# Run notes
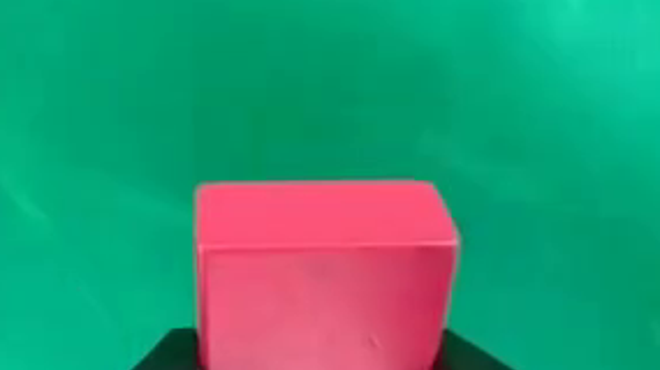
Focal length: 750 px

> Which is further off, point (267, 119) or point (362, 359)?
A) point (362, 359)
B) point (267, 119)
B)
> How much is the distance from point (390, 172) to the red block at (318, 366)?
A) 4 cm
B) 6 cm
B)
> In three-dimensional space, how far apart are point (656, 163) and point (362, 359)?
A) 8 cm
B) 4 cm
A)
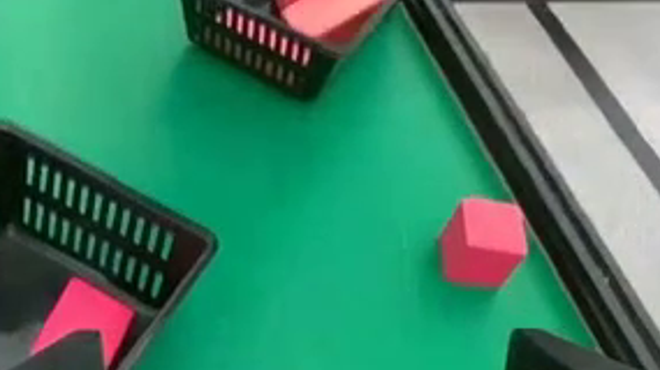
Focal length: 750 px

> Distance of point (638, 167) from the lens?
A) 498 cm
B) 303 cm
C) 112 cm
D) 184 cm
D)
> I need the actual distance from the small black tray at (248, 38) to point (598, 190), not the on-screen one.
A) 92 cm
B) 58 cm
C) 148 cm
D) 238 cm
C)
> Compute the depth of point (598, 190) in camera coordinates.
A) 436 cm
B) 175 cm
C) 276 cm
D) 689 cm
B)
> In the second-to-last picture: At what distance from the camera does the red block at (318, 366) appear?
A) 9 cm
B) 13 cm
A)
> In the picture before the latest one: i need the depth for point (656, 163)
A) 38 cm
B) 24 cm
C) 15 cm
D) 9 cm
C)
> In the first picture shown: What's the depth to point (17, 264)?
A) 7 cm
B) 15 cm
B)
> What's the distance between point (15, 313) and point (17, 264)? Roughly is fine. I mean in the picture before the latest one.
1 cm
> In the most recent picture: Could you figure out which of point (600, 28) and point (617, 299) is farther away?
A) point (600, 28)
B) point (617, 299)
A)
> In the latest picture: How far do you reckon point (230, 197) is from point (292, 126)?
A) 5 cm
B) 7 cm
B)
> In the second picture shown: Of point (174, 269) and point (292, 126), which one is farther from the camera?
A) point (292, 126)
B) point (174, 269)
A)
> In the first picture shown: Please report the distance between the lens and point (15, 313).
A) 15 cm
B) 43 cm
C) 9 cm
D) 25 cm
A)
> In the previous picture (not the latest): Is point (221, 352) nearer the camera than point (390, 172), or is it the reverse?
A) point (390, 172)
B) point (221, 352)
B)
